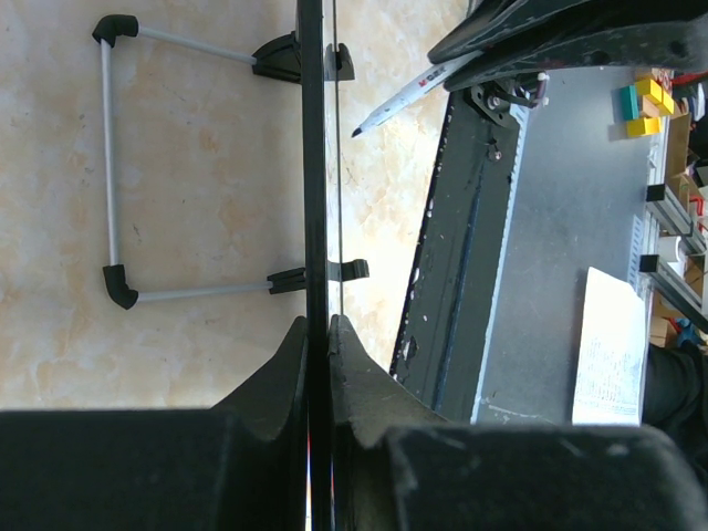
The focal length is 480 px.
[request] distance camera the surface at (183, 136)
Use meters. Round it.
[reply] 0.28 meters.
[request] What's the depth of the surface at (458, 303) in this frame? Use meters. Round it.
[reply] 0.46 meters.
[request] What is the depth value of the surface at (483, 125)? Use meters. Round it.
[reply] 0.50 meters.
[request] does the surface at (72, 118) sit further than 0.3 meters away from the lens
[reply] No.
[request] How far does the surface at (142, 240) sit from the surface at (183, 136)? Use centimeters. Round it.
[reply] 7 centimeters.
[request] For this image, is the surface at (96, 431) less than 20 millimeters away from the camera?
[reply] No.
